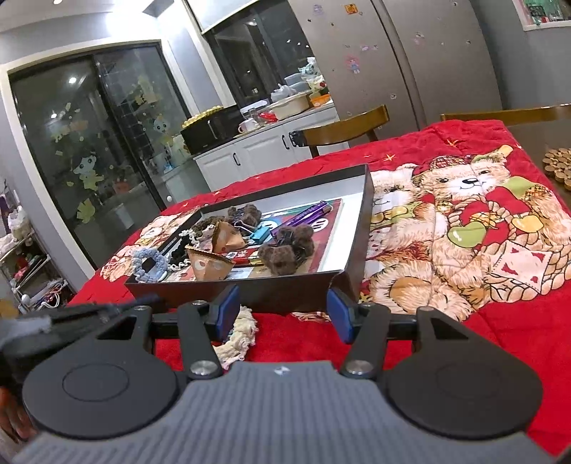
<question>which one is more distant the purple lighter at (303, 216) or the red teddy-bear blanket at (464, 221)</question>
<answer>the purple lighter</answer>
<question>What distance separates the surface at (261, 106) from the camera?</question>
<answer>~2132 mm</answer>
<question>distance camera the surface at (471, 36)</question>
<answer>~796 mm</answer>
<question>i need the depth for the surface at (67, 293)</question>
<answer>~1257 mm</answer>
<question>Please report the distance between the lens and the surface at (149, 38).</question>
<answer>~1858 mm</answer>
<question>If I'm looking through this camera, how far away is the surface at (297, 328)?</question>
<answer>~203 mm</answer>
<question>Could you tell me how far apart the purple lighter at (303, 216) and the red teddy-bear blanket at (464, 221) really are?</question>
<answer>~194 mm</answer>
